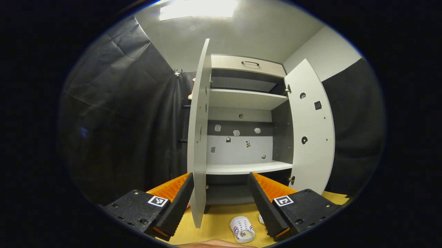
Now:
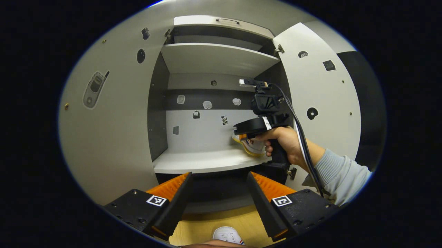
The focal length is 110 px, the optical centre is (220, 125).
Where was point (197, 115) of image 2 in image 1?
[229, 140]
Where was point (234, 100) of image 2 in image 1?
[255, 129]
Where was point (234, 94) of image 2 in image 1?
[255, 124]
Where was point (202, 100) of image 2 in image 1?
[233, 129]
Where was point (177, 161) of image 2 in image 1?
[217, 168]
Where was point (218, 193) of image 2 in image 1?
[239, 193]
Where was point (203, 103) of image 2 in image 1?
[233, 131]
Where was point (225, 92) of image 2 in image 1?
[249, 123]
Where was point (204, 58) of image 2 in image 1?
[235, 99]
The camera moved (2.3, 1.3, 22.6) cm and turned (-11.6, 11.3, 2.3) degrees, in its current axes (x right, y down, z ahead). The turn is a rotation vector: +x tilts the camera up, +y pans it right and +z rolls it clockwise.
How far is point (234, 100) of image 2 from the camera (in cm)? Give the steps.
Match in image 1: (255, 129)
Lens distortion: small
Corrected for the turn = (255, 129) rotated by (11.6, -11.3, -2.3) degrees = (232, 106)
Shift in y = 106 - 100 = 6 px, too small to triangulate
Depth ≈ 55.6 cm
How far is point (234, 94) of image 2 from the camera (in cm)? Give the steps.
Match in image 1: (255, 124)
Lens distortion: too large to triangulate
Depth ≈ 55.5 cm
